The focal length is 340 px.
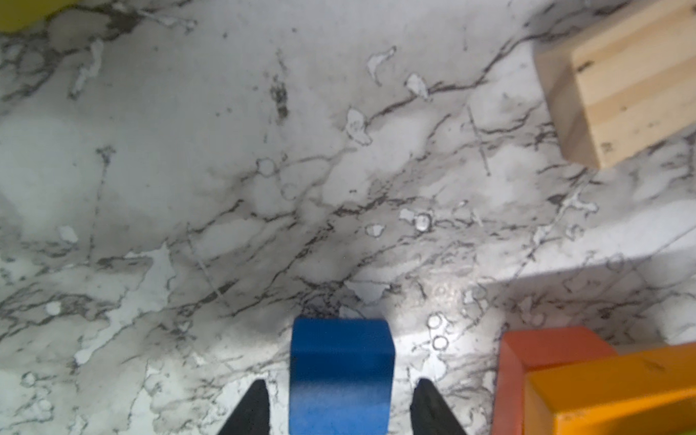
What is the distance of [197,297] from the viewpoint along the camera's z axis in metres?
0.10

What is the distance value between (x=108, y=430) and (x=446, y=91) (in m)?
0.15

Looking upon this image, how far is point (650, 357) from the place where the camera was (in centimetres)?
10.0

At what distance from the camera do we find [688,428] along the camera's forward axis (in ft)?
0.31

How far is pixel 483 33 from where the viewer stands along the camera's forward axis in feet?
0.29

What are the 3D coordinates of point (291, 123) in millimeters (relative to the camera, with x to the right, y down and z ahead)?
(-15, -24, 92)

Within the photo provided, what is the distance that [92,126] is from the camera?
87mm

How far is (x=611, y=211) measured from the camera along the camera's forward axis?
0.11 metres

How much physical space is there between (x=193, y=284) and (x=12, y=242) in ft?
0.17

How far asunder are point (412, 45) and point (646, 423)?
0.11m

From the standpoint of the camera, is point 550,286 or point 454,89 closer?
point 454,89

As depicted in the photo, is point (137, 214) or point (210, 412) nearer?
point (137, 214)

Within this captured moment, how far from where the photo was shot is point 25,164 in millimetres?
89

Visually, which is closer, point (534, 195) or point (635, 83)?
point (635, 83)

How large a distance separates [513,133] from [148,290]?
115 mm

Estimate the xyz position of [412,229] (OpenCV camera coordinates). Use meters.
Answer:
(0.019, 0.003, 0.103)

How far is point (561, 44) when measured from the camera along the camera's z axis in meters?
0.09

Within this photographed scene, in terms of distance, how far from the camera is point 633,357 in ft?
0.33

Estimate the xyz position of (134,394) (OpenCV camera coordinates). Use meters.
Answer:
(-0.070, 0.054, 0.113)

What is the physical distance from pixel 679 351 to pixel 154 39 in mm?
162

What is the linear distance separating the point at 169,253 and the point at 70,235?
0.090 ft
